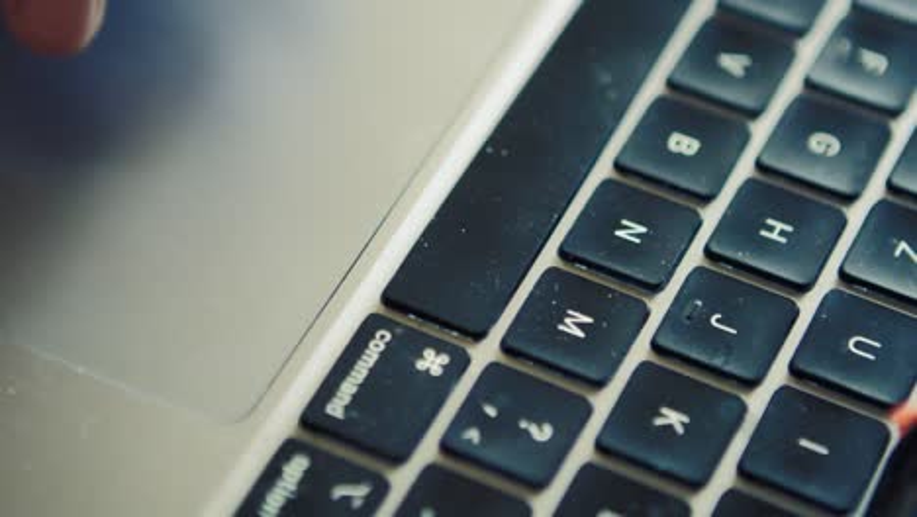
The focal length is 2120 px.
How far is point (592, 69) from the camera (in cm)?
35.1
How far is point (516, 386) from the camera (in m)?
0.31
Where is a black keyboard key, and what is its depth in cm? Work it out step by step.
Location: (386, 388)
Endpoints: (324, 431), (455, 345)
Size in pixels = √((455 - 324)² + (431 - 345)²) = 157 px
Physical size ≈ 2.3 cm
Distance from the camera = focal length · physical size / size in pixels = 2120 · 2.3 / 157 = 31.1 cm
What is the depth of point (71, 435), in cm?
31.0
